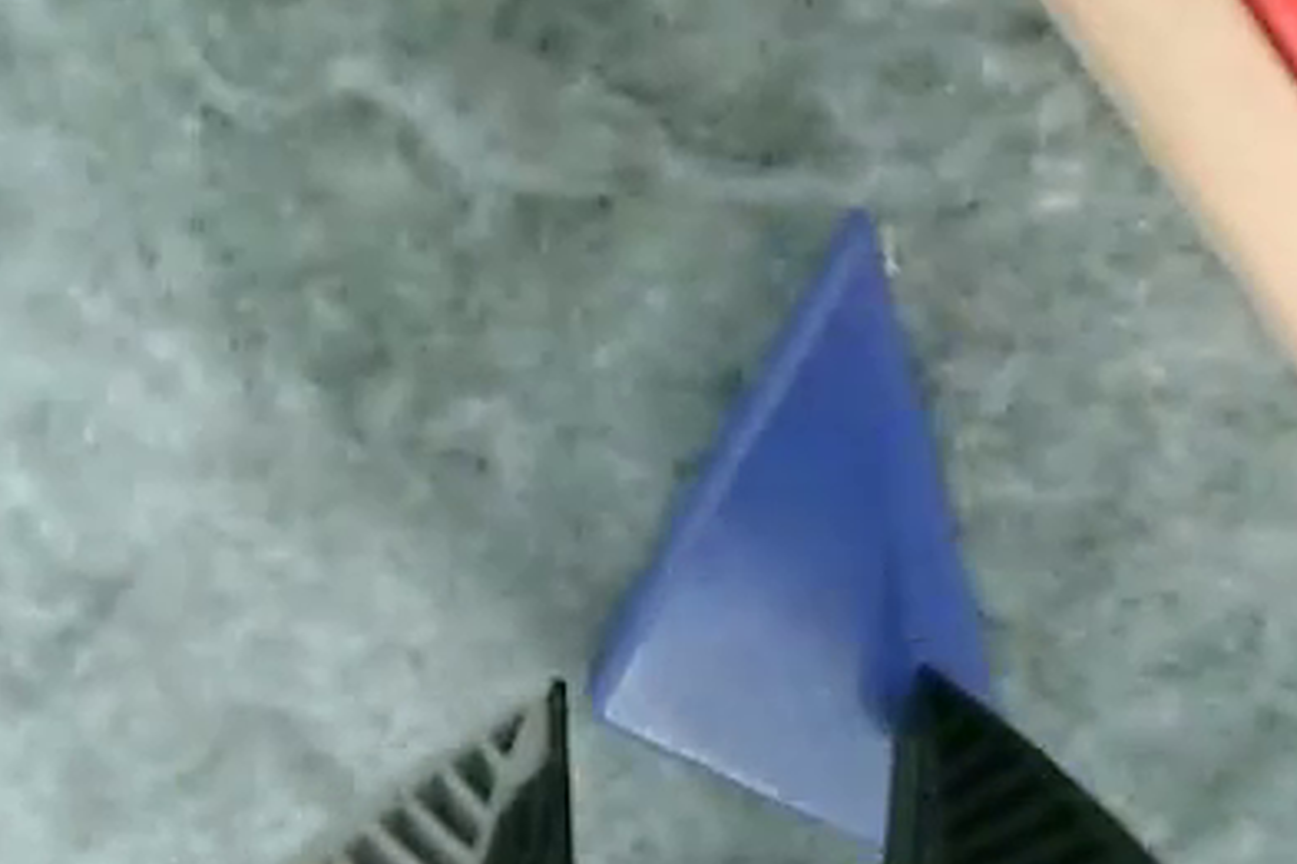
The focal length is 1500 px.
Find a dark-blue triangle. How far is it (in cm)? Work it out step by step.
Location: (808, 537)
Endpoints: (707, 453), (970, 592)
Span in the image = sqrt((970 - 707)^2 + (592 - 453)^2) = 297 px
Physical span ≈ 2.4 cm
Distance = focal length * physical span / span in the image = 1500 * 2.4 / 297 = 12.1 cm
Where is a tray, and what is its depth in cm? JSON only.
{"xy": [1206, 71], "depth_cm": 10.1}
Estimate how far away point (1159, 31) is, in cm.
10.0
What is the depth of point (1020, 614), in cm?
12.5
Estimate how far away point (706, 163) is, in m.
0.111
